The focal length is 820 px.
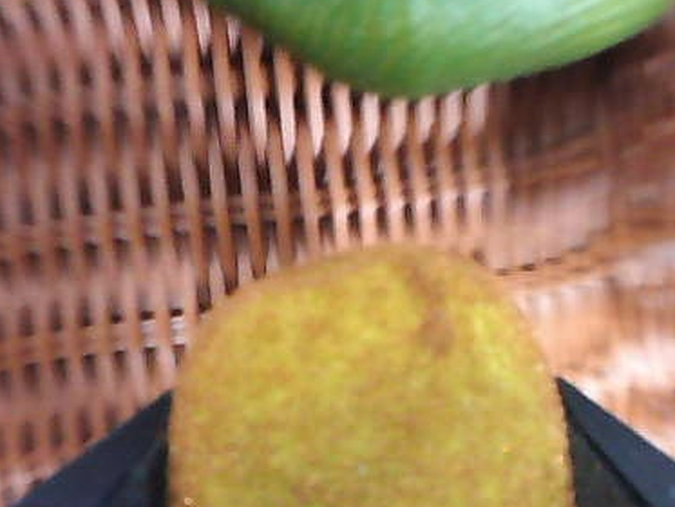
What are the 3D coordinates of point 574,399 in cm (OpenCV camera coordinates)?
(3.3, 2.0, 11.3)

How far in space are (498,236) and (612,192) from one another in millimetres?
23

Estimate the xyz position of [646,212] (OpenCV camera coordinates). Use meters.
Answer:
(0.058, -0.008, 0.151)

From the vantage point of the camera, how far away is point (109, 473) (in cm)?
9.7

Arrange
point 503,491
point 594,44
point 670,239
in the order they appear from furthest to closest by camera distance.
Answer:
1. point 670,239
2. point 594,44
3. point 503,491

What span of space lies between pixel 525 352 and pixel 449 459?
0.017 meters

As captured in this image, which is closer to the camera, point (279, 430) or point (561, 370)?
point (279, 430)

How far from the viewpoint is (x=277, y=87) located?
0.154m

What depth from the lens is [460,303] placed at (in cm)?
9.9

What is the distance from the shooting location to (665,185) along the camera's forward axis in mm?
146

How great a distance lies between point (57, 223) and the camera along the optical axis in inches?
6.10

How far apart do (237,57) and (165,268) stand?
4.2 centimetres

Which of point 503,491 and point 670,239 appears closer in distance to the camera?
point 503,491

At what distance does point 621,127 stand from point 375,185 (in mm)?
48

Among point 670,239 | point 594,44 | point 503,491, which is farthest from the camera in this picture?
point 670,239

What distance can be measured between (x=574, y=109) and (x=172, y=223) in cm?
8.1

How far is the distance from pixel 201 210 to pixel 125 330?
0.027 m

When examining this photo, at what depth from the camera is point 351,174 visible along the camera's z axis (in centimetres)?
15.8

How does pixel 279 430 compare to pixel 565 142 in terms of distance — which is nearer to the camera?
pixel 279 430

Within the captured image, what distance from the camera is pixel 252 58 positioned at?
6.01 inches

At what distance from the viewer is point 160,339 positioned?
0.525ft

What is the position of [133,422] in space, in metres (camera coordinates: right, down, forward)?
(-0.027, 0.022, 0.111)

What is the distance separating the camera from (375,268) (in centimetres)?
10.2
